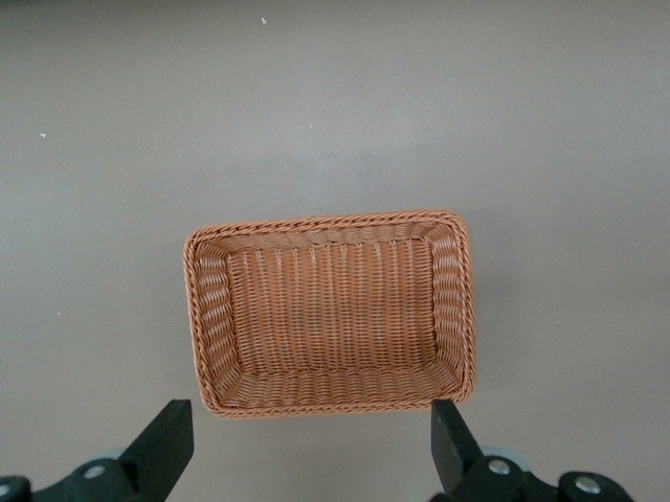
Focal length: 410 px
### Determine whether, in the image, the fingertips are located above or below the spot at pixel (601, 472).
Above.

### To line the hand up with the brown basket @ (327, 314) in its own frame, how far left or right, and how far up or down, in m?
Left by 0.005 m; down by 0.050 m.

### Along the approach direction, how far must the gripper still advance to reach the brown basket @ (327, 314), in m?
Roughly 0.379 m.

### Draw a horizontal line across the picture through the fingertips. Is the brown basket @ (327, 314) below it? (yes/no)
No.

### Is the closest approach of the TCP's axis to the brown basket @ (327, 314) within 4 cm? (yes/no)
no

